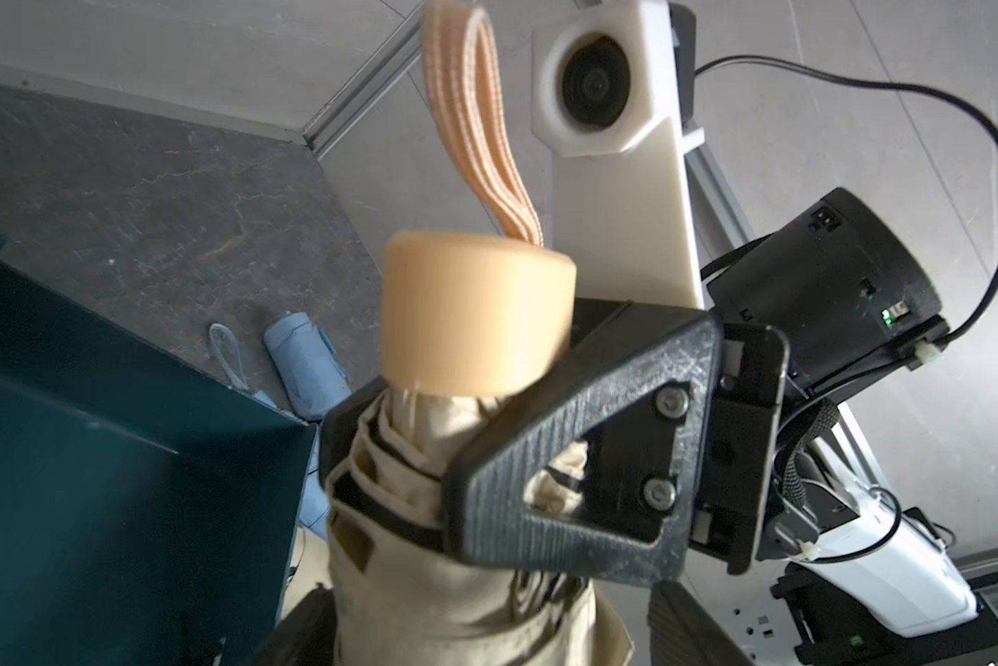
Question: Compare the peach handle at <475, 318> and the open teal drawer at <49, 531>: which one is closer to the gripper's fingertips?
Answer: peach handle

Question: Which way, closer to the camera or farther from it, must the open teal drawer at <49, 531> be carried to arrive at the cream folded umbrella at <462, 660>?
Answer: closer

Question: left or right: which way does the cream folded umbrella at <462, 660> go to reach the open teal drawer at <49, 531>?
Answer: left

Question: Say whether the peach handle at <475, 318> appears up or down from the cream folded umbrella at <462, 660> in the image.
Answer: up

